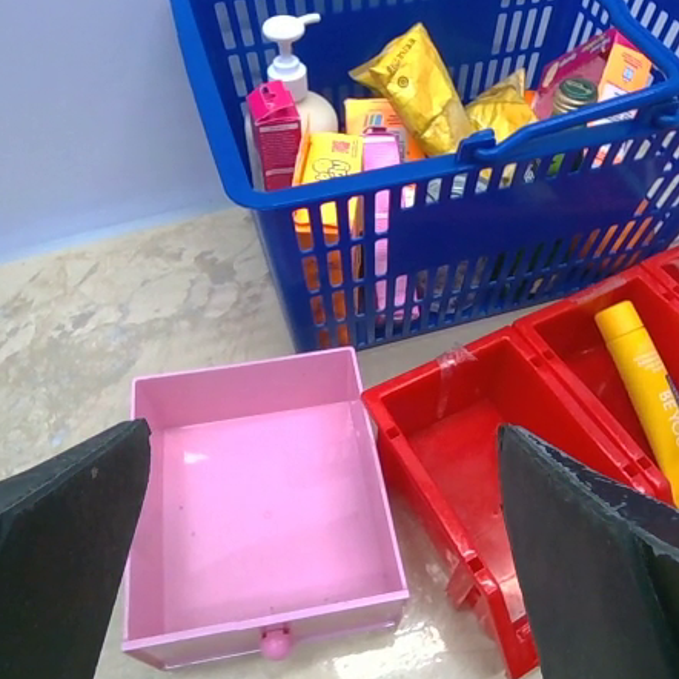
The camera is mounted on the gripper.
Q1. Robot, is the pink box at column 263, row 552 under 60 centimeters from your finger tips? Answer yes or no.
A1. Yes.

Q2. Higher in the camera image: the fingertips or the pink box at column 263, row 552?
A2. The fingertips.

